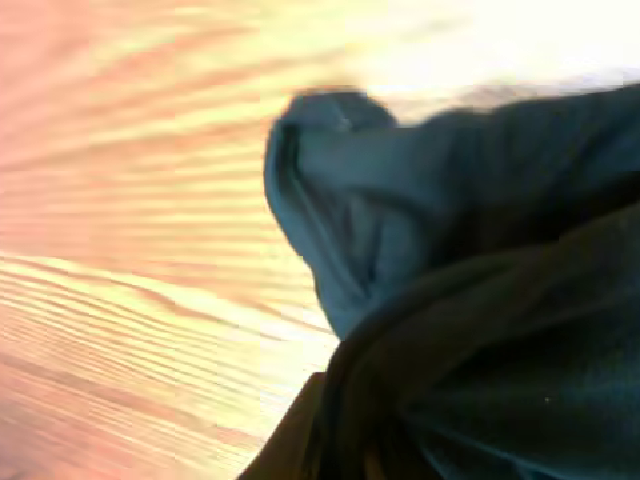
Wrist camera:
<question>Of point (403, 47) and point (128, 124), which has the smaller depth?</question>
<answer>point (403, 47)</answer>
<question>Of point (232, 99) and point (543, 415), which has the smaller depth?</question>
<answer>point (543, 415)</answer>
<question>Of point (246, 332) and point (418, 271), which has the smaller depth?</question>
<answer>point (418, 271)</answer>
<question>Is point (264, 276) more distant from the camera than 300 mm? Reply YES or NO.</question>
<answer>NO</answer>
